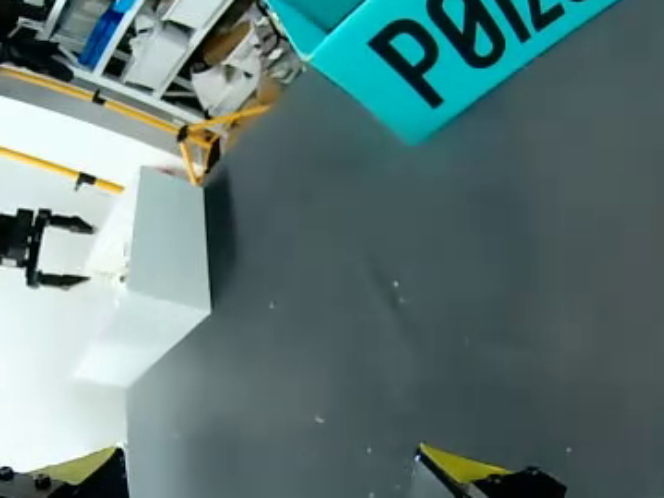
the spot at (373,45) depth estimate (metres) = 0.294
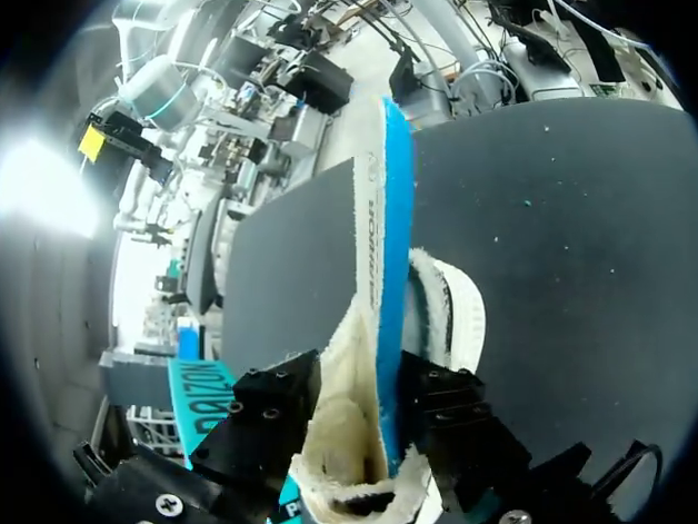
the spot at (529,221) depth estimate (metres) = 0.117
